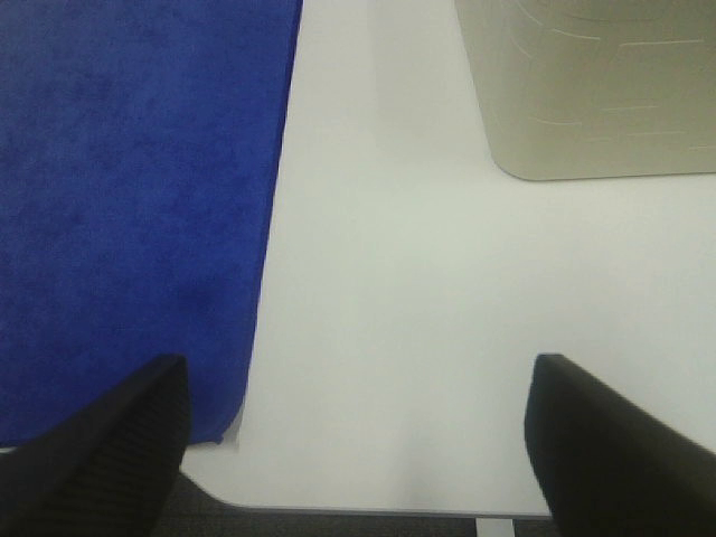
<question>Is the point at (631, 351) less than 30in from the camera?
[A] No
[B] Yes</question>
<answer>[B] Yes</answer>
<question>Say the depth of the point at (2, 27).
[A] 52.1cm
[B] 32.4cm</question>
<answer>[A] 52.1cm</answer>
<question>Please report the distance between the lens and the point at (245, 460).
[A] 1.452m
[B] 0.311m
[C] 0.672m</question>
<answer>[B] 0.311m</answer>
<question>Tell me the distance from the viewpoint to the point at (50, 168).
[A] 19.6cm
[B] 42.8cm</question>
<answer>[B] 42.8cm</answer>
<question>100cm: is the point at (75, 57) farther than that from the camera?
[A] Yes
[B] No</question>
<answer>[B] No</answer>
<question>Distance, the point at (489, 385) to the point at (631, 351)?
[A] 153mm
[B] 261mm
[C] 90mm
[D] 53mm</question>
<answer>[C] 90mm</answer>
